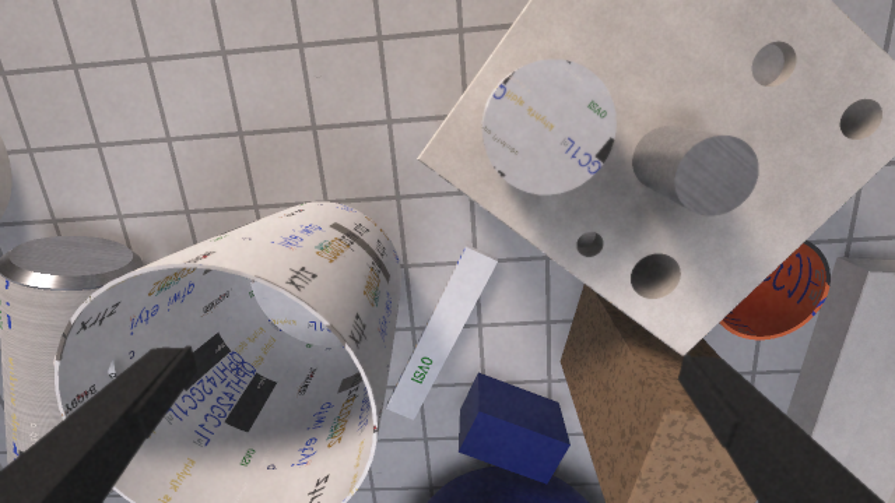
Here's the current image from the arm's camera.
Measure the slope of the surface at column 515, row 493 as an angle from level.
81°
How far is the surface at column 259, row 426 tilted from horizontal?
85°
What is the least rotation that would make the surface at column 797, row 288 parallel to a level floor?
89°
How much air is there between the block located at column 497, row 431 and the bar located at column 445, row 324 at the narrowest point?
2.0 cm
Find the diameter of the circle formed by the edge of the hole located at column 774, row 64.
1.2 cm
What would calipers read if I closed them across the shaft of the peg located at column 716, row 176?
1.9 cm
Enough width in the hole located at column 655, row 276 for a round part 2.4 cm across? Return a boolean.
false
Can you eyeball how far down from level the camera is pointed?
71°
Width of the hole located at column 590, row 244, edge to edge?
0.8 cm
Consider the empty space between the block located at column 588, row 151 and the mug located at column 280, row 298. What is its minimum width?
4.4 cm
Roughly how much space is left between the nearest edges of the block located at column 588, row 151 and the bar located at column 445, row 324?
3.0 cm
